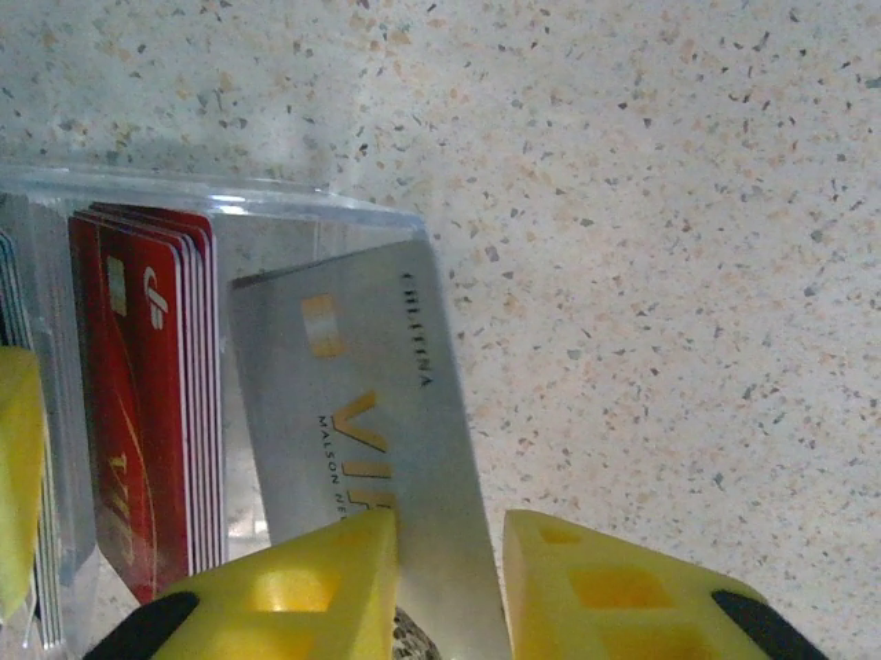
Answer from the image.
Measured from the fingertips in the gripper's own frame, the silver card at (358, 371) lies 1.6 cm to the left, 2.6 cm up and 1.2 cm forward.
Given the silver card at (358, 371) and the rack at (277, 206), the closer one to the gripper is the silver card.
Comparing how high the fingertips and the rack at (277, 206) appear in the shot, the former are lower.
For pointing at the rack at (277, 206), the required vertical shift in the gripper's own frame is up.
